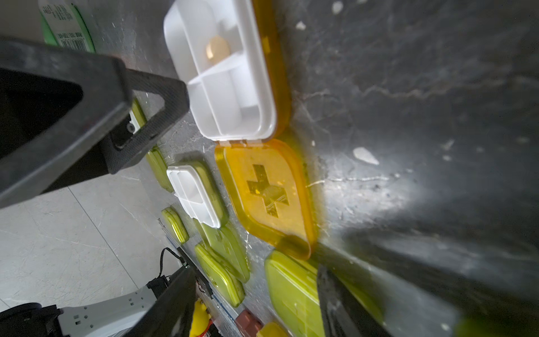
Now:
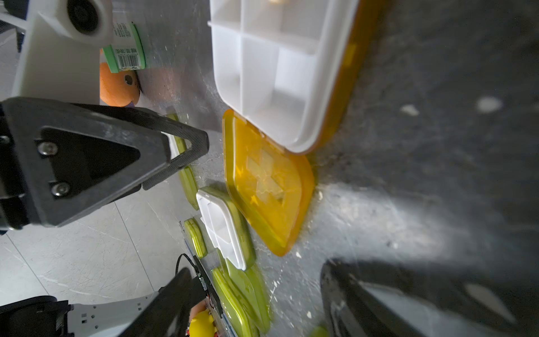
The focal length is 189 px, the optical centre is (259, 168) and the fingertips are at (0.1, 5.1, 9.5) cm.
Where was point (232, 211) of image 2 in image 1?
[201, 174]
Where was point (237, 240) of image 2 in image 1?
[208, 199]
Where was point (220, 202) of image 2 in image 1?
[189, 168]
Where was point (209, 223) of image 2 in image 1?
[182, 194]
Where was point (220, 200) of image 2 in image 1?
[188, 166]
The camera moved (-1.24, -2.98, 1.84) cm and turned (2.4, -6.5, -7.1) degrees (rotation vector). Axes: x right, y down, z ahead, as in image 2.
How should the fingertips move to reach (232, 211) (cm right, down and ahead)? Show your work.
In image 1: (201, 174)
Lens distortion: small
Corrected for the turn = (201, 174) rotated by (-2.4, 6.5, 7.1) degrees = (223, 176)
Parallax in y = 176 - 211 = -35 px
Pixels from centre = 176 - 168 = 8 px
Depth = (focal length · move down - pixels from centre · move ahead) / parallax = (189 · (-2.98) - 8 · 1.84) / (-35) = (-563.22 - 14.72) / (-35) = -577.94 / (-35) = 16.5 cm
Right of the camera ≈ -2.4 cm
Down from the camera ≈ 3.5 cm
From the fingertips = (right, down, depth) - fingertips = (-2.4, 3.5, 16.5) - (0.1, 5.1, 9.5) = (-2.5, -1.6, 7.0) cm
Between the fingers? no
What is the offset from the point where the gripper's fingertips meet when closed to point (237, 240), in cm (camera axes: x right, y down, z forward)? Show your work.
In image 1: (208, 199)
Lens distortion: small
Corrected for the turn = (208, 199) rotated by (-2.4, 6.5, 7.1) degrees = (226, 201)
Parallax in y = 201 - 240 = -39 px
Pixels from centre = 201 - 168 = 33 px
Depth = (focal length · move down - pixels from centre · move ahead) / parallax = (189 · (-2.98) - 33 · 1.84) / (-39) = (-563.22 - 60.72) / (-39) = -623.94 / (-39) = 16.0 cm
Right of the camera ≈ -1.9 cm
Down from the camera ≈ 5.6 cm
From the fingertips = (right, down, depth) - fingertips = (-1.9, 5.6, 16.0) - (0.1, 5.1, 9.5) = (-2.0, 0.5, 6.5) cm
Between the fingers? no
